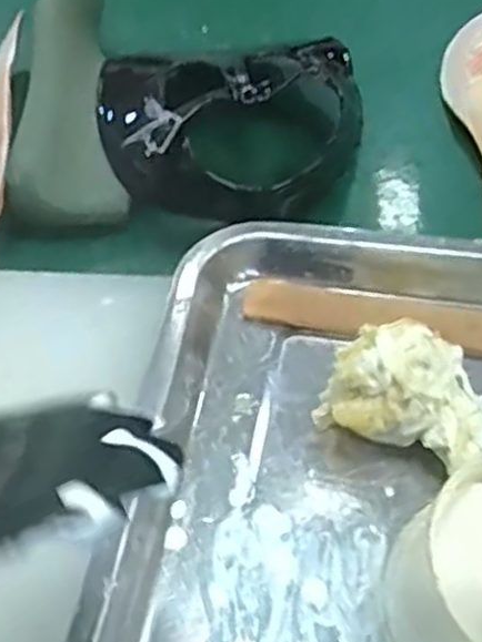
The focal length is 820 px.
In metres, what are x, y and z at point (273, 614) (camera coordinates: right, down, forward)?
(0.012, 0.112, 0.312)

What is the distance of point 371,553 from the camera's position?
1.073 ft

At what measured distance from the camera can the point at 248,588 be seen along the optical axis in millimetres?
320

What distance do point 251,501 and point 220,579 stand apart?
3.6cm

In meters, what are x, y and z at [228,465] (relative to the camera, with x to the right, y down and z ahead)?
(-0.006, 0.063, 0.356)

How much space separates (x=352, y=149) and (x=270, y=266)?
14.4 cm

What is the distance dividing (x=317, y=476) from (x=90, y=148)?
0.256 metres

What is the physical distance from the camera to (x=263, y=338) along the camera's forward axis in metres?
0.399

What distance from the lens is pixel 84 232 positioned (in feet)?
1.653

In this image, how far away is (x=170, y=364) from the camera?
1.192 feet

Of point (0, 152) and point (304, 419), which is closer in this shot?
point (304, 419)

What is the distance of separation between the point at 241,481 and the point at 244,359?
65 millimetres

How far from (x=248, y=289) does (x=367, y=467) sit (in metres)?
0.105

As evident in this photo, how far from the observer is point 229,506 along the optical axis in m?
0.343

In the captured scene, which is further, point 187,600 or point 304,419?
point 304,419

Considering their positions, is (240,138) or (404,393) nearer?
(404,393)

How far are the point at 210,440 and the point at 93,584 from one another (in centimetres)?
8.6

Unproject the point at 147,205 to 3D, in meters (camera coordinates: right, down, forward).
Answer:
(-0.057, -0.069, 0.492)

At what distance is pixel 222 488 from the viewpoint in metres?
0.349

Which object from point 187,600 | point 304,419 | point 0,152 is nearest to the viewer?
point 187,600

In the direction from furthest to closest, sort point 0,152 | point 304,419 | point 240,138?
point 240,138 → point 0,152 → point 304,419

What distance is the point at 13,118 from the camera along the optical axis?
49.7 centimetres

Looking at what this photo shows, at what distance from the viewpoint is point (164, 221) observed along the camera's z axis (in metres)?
0.500
